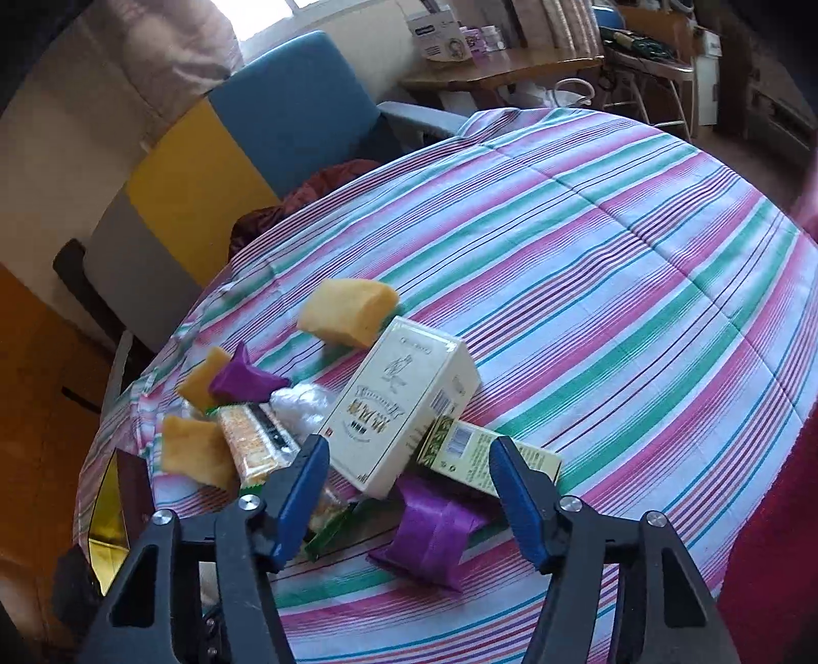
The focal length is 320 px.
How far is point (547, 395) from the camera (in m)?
0.180
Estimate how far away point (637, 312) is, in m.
0.177
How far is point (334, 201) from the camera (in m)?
0.399
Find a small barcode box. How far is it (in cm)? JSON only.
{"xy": [455, 448], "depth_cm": 15.6}
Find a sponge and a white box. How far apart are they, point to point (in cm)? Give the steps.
Sponge: pixel (345, 312), depth ≈ 24.0 cm
White box: pixel (418, 374), depth ≈ 16.5 cm
Gap in the image plane ≈ 7.0 cm
Depth gap = 24.0 - 16.5 = 7.5 cm
Distance = sqrt(gap in the image plane^2 + depth gap^2) = sqrt(7.0^2 + 7.5^2) = 10.3 cm
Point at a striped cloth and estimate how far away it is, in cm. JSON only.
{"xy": [632, 301], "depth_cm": 18.3}
